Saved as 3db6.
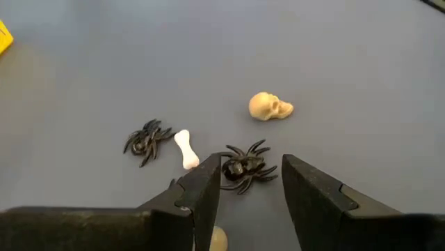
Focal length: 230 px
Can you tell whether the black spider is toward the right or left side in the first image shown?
left

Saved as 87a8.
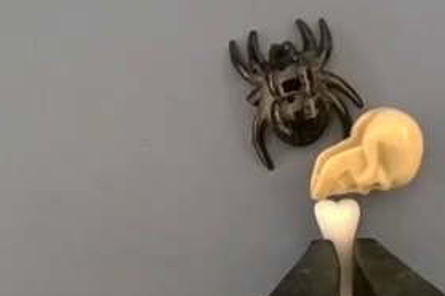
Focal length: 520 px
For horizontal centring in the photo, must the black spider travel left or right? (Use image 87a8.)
left

